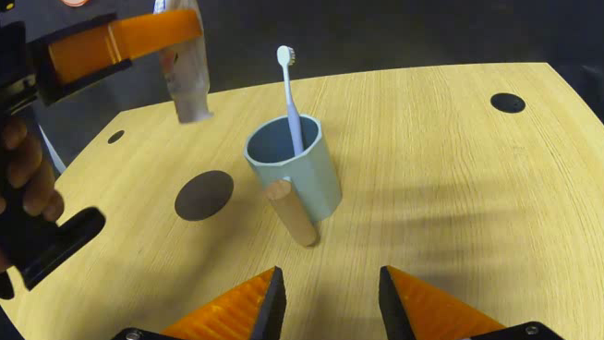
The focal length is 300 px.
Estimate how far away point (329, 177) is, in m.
0.275
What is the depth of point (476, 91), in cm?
39.2
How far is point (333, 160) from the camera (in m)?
0.360
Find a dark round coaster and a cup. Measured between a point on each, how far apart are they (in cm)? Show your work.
Dark round coaster: pixel (204, 196), depth: about 36.2 cm
Cup: pixel (307, 168), depth: about 24.8 cm
Offset in the image plane: about 15.2 cm
Depth offset = 36.2 - 24.8 = 11.4 cm
Total distance = sqrt(offset in the image plane^2 + depth offset^2) = sqrt(15.2^2 + 11.4^2) = 19.0 cm
